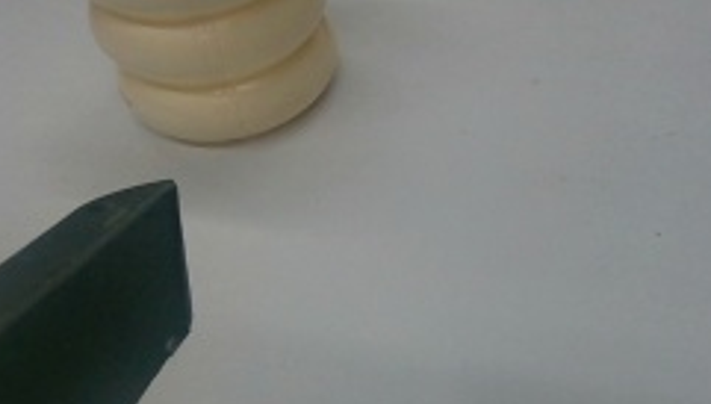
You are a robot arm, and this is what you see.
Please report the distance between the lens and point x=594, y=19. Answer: 13.2 inches
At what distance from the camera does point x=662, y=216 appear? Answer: 9.5 inches
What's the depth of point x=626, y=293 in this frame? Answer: 8.7 inches
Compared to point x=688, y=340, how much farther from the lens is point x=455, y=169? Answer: 2.7 inches
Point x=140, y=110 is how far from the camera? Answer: 11.7 inches
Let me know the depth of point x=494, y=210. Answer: 10.0 inches
